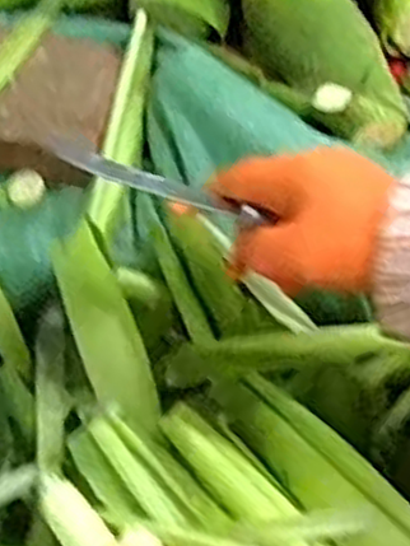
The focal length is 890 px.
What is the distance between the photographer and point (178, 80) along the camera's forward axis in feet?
2.139

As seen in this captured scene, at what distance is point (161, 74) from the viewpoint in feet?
2.175

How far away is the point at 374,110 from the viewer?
63.8 cm

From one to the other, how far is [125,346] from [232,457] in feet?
0.347

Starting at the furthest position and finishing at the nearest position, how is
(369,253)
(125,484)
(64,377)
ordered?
(64,377) > (125,484) > (369,253)

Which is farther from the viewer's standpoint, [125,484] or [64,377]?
[64,377]

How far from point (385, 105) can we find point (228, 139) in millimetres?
118

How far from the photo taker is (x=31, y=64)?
0.695 meters

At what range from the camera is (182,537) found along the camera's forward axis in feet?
1.999

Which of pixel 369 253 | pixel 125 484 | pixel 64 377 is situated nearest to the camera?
pixel 369 253

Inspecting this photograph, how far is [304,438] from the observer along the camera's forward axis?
63.3 cm

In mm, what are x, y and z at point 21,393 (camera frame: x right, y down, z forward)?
(-139, 91, 690)

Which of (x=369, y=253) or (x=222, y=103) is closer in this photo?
(x=369, y=253)

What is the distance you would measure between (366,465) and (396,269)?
0.787 ft

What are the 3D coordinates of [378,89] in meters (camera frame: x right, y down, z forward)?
(0.127, -0.134, 0.640)

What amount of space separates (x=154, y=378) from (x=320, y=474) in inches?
5.20

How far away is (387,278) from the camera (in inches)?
17.08

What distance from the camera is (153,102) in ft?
2.180

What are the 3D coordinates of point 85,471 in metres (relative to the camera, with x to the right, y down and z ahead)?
(-0.082, 0.136, 0.631)

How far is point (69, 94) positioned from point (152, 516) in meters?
0.315

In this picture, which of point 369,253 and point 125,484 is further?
point 125,484

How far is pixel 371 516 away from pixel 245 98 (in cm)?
30.1

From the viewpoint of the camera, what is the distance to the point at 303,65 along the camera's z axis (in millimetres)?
678
